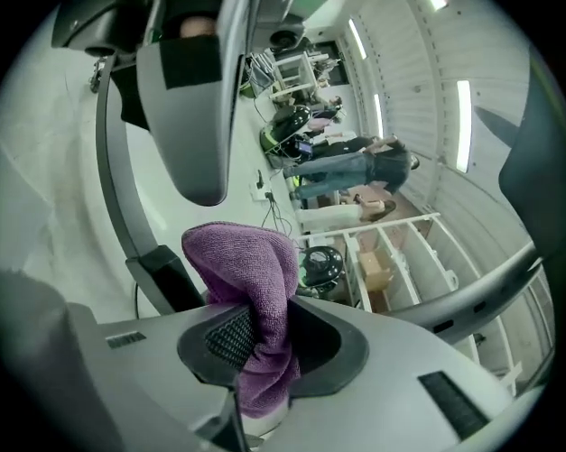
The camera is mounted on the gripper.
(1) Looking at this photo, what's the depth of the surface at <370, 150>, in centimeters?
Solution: Roughly 126.8cm from the viewpoint.
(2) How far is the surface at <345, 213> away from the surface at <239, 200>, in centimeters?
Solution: About 176.3cm.
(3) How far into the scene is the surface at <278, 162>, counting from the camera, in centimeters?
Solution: Its depth is about 99.8cm.
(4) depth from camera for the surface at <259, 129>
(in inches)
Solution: 36.7in, roughly.
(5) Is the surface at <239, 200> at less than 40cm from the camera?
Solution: no
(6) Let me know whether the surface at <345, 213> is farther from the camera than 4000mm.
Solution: no
